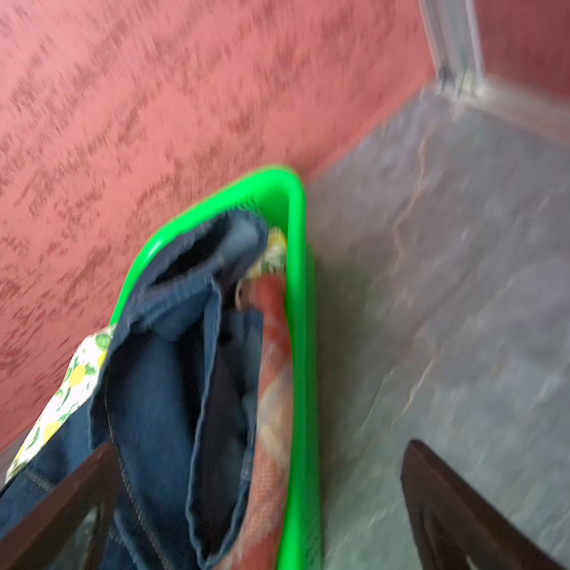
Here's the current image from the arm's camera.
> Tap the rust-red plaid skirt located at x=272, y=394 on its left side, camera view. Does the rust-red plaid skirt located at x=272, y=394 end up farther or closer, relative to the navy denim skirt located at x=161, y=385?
Farther
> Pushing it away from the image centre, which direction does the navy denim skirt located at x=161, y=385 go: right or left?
Left
